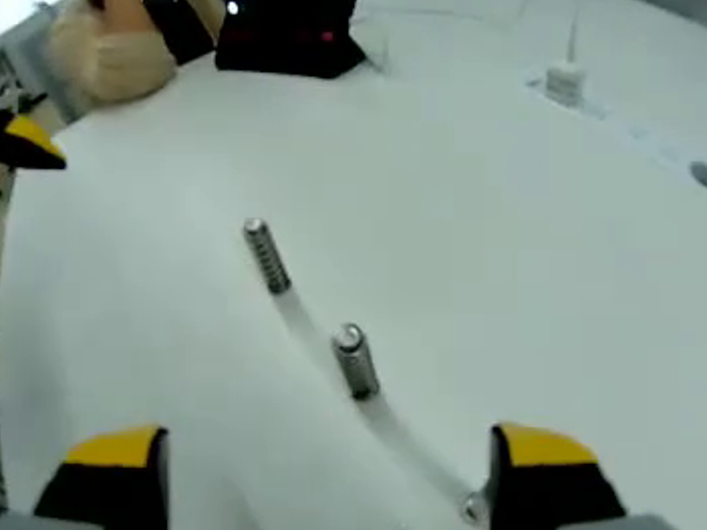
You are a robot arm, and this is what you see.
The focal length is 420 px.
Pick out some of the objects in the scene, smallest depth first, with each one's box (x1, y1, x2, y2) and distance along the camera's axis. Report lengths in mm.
1. silver metal cylinder: [330, 322, 381, 401]; 170 mm
2. silver metal cylinder: [244, 218, 292, 294]; 234 mm

